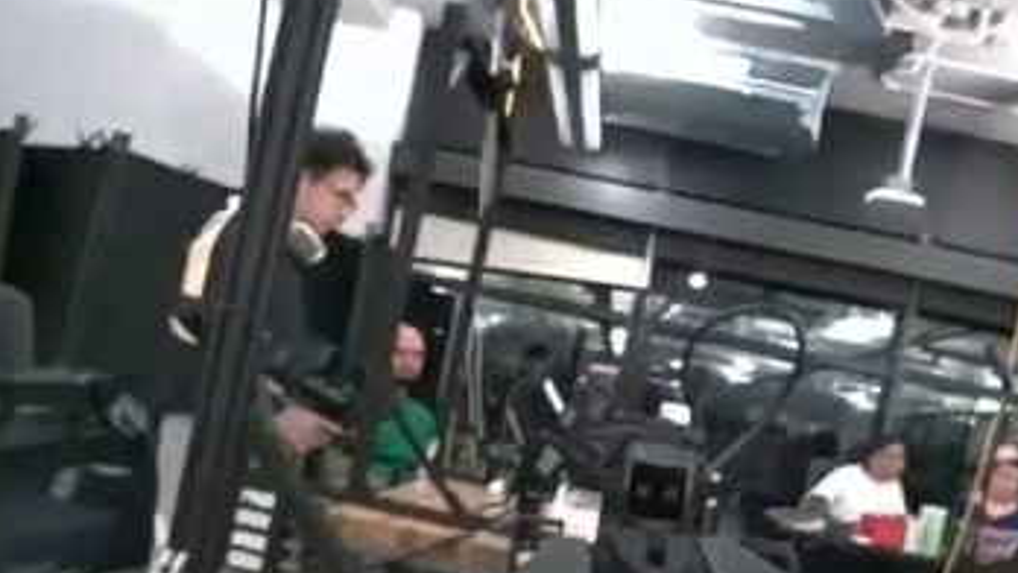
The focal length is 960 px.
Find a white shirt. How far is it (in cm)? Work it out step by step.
Location: (858, 495)
Endpoints: (811, 494), (902, 494)
Apparent size = 902 - 811 = 91 px
Real size ≈ 34.3 cm
Distance from the camera = focal length × real size / apparent size = 960 × 34.3 / 91 = 361.8 cm
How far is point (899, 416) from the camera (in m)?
3.886
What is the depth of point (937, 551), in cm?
356.3
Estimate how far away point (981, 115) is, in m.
3.735
